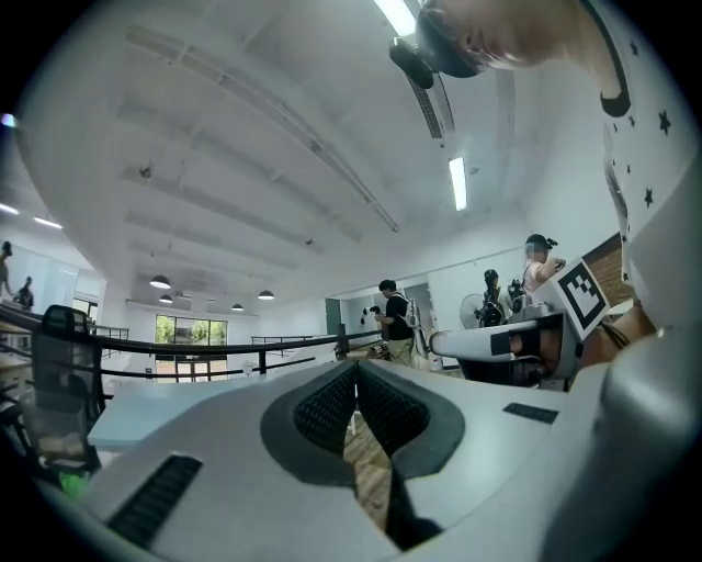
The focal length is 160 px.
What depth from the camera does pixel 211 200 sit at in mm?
2680

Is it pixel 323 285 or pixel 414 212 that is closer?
pixel 414 212

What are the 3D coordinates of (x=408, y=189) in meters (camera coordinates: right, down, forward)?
(1.074, -1.757, 2.885)

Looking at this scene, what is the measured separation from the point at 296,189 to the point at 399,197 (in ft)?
6.694

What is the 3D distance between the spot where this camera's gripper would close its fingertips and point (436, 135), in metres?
2.150

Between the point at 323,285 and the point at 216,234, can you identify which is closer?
the point at 216,234

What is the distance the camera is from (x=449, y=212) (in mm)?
3394

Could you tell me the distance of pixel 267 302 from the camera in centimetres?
745.5

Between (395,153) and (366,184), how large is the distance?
28.01 inches

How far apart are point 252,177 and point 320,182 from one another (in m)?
1.195

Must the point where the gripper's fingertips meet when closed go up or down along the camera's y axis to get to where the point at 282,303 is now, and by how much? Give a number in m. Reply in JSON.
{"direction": "down", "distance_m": 0.920}

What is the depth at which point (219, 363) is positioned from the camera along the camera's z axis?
603.5cm

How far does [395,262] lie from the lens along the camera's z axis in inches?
164.33

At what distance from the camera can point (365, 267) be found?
468.9 centimetres

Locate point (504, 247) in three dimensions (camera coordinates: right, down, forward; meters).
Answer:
(3.078, -0.670, 2.669)

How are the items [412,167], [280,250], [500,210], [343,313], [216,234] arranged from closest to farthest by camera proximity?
[412,167] → [500,210] → [216,234] → [280,250] → [343,313]

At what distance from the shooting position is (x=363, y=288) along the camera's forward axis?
470.7 cm

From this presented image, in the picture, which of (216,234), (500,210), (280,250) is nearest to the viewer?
(500,210)

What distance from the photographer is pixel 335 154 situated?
79.45 inches

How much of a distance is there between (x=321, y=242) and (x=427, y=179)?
337.7 centimetres

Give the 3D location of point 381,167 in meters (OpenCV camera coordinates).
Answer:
(0.460, -1.837, 2.379)

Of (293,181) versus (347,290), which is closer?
(293,181)

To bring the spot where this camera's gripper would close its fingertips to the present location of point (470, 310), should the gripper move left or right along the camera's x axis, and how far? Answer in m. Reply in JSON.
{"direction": "right", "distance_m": 2.186}

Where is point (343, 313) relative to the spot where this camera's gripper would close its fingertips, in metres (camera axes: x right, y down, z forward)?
(-0.362, 1.257, 6.388)

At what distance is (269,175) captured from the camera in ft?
7.977

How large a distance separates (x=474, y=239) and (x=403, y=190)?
1859 mm

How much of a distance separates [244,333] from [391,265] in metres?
6.857
